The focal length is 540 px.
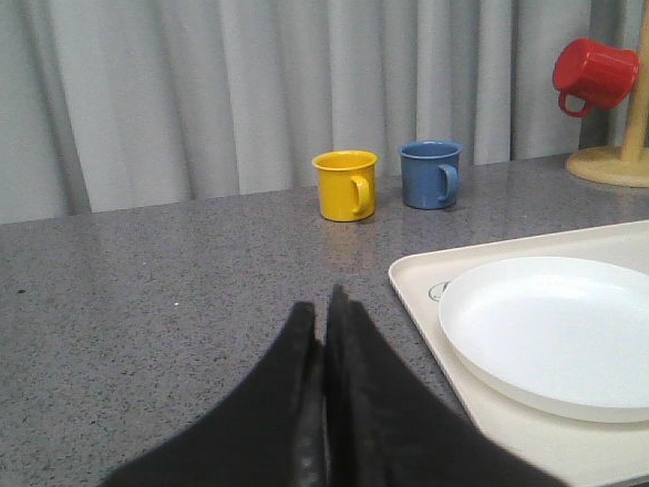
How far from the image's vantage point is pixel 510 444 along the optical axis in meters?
0.317

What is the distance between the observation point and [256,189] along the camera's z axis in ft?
2.549

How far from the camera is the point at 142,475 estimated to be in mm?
59

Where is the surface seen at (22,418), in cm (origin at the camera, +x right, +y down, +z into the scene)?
(-20.3, 11.8, 37.7)

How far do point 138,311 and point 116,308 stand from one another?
0.025m

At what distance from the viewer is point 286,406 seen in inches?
3.00

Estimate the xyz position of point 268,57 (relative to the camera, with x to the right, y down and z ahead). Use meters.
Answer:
(-0.073, -0.245, 0.704)

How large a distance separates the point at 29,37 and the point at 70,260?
0.292 m

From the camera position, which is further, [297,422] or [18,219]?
[18,219]

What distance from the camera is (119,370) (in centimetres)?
41.6

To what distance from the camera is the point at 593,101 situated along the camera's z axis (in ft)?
2.200

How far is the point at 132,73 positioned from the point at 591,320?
1.934ft

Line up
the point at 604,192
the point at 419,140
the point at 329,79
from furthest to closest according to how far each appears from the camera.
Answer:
the point at 419,140
the point at 329,79
the point at 604,192

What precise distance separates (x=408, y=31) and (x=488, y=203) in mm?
265

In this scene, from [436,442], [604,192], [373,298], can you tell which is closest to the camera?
[436,442]

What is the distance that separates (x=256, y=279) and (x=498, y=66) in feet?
1.573

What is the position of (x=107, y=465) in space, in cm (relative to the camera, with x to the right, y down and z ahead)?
(-12.8, 13.1, 33.2)

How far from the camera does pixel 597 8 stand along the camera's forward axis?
0.766 metres

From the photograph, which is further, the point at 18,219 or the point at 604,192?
the point at 18,219

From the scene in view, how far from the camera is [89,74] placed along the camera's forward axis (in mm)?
678

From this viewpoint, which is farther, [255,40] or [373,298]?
[255,40]

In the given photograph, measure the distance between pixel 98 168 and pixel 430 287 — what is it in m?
0.486

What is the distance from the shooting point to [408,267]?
516 mm
